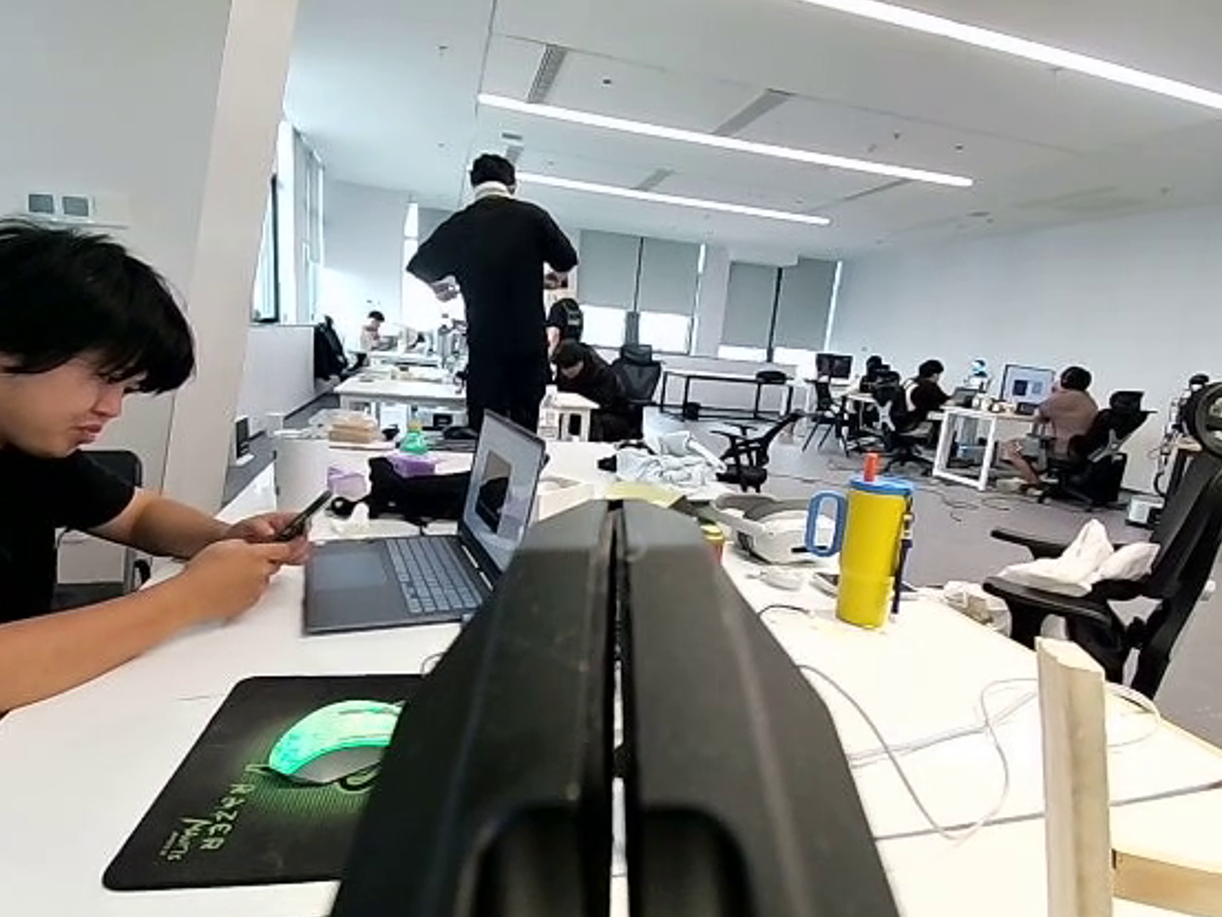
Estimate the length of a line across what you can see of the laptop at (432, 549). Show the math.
Actual size: about 33.3 cm
Edge pixels: (325, 633), (543, 463)
Size in pixels = sqrt((543 - 325)^2 + (633 - 463)^2) = 276 px
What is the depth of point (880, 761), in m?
0.642
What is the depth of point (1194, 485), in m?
1.431
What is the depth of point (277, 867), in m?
0.461
